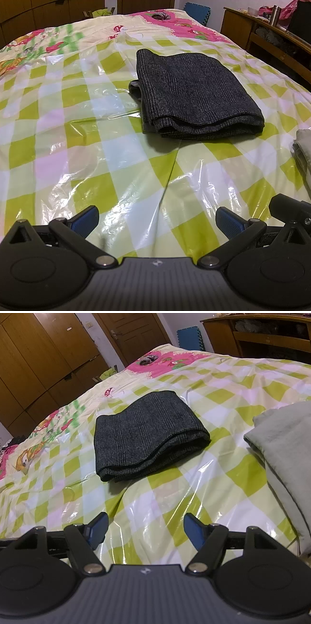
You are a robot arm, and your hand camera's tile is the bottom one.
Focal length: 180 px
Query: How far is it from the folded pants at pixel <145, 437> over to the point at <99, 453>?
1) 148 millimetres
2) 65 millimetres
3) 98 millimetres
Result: 3
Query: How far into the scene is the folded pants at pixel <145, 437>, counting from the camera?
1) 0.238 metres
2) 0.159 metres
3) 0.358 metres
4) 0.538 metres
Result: 3
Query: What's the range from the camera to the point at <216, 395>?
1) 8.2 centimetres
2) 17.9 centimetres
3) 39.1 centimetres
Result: 3
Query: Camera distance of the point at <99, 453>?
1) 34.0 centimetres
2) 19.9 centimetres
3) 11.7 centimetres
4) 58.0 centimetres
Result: 1
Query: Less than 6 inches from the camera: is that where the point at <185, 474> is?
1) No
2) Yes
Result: 1
